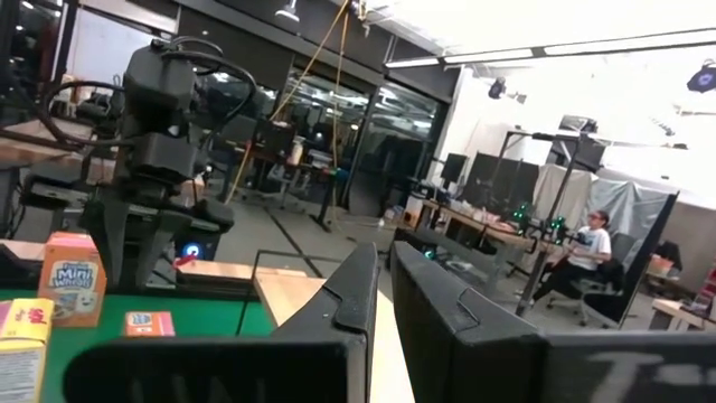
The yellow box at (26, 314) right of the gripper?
no
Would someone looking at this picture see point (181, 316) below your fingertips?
Yes.
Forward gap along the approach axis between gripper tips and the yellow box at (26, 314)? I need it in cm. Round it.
17 cm ahead.
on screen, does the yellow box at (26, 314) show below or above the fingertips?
The yellow box at (26, 314) appears below the fingertips in the picture.
